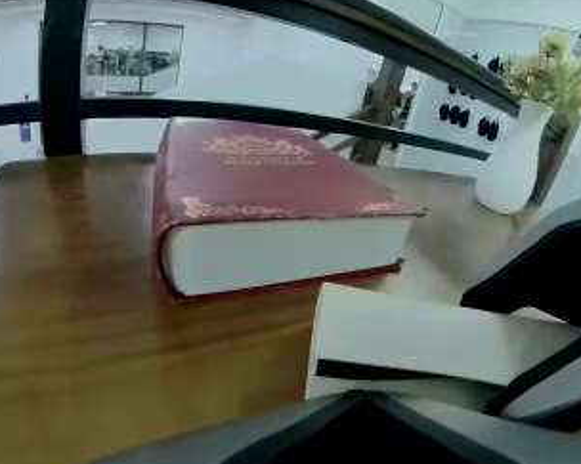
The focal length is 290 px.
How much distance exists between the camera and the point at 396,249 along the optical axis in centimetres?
20.8

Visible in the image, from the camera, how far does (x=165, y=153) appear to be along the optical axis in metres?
0.240

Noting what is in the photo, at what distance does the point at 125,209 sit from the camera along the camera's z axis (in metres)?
0.238

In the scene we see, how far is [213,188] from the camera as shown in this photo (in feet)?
0.595

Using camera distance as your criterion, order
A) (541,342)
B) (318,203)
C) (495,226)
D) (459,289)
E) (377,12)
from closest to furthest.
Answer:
(541,342)
(318,203)
(459,289)
(495,226)
(377,12)

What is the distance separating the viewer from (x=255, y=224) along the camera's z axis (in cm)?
15.2

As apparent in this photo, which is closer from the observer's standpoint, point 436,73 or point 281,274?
point 281,274

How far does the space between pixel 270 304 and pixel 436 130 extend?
4.374 meters

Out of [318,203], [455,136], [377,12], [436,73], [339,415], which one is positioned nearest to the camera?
[339,415]

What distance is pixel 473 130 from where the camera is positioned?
10.408 ft

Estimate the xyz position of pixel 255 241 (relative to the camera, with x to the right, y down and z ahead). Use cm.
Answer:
(-1.9, 0.5, 15.8)

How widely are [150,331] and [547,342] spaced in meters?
0.204

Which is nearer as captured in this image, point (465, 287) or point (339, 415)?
point (339, 415)

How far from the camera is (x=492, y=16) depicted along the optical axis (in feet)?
8.649

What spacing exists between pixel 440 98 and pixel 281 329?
446.1 centimetres

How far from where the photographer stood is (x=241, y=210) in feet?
0.507

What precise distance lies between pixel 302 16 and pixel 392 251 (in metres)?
0.420

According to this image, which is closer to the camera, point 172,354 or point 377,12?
point 172,354

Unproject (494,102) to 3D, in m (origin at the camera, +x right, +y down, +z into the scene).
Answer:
(0.568, -0.398, 0.670)

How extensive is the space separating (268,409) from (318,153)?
251 mm

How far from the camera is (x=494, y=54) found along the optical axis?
8.990ft

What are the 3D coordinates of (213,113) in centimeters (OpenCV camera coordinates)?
(-12.8, -18.9, 45.8)

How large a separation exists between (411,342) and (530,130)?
0.480 m
